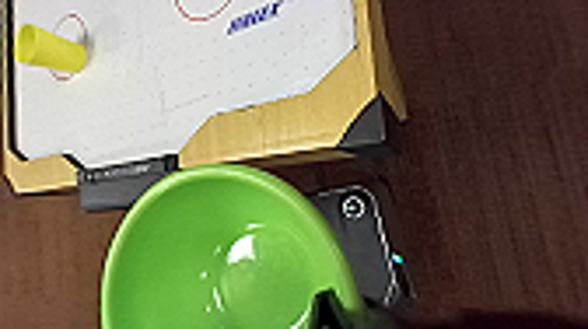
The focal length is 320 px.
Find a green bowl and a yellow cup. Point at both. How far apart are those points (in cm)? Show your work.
Green bowl: at (229, 264), depth: about 18.3 cm
Yellow cup: at (50, 47), depth: about 52.7 cm
Offset in the image plane: about 44.7 cm
Depth offset = 52.7 - 18.3 = 34.4 cm
Total distance = sqrt(offset in the image plane^2 + depth offset^2) = sqrt(44.7^2 + 34.4^2) = 56.4 cm
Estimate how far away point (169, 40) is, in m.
0.473
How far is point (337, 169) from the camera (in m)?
1.144
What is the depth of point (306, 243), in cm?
15.8
